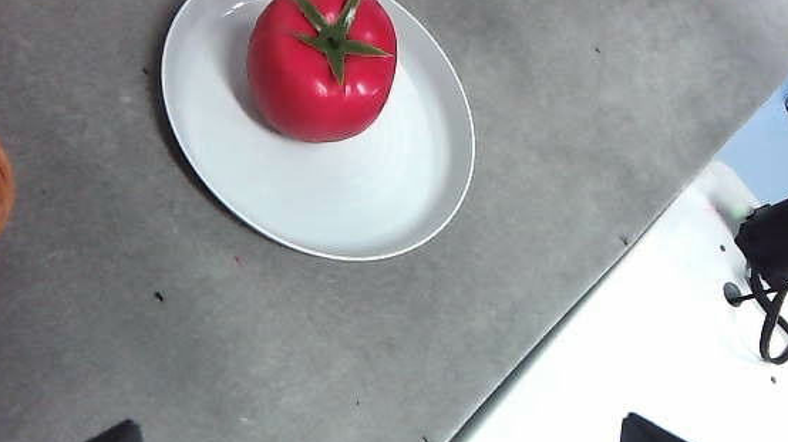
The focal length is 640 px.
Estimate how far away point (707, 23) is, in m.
0.59
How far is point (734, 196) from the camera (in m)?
0.53
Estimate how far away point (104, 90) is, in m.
0.33
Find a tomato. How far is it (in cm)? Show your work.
Position in the image: (323, 47)
Opposite edges: (248, 60), (396, 60)
Size in the image = 396 - 248 = 148 px
True size ≈ 7.4 cm
Depth = focal length * true size / size in the image = 640 * 7.4 / 148 = 32.0 cm
